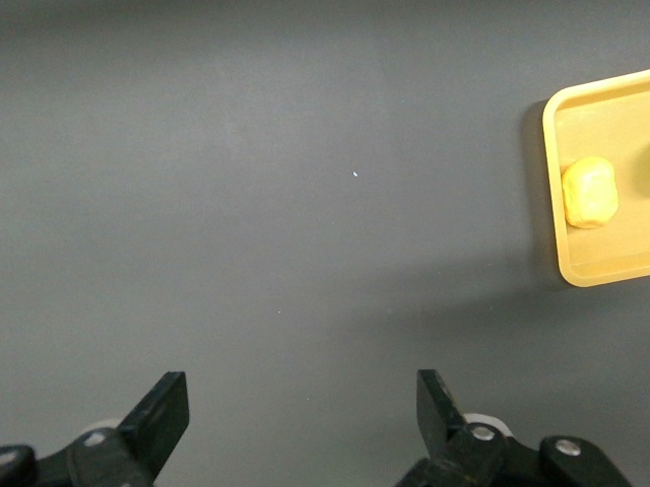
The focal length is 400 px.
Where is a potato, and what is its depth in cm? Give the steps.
Location: (591, 192)
Endpoints: (585, 157), (594, 227)
Size in pixels = √((594 − 585)² + (227 − 157)²) = 71 px
Actual size ≈ 9.0 cm
Distance from the camera = focal length × actual size ÷ size in pixels = 400 × 9.0 ÷ 71 = 50.7 cm
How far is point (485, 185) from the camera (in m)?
0.535
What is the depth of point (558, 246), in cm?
52.2
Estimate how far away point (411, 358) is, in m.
0.579
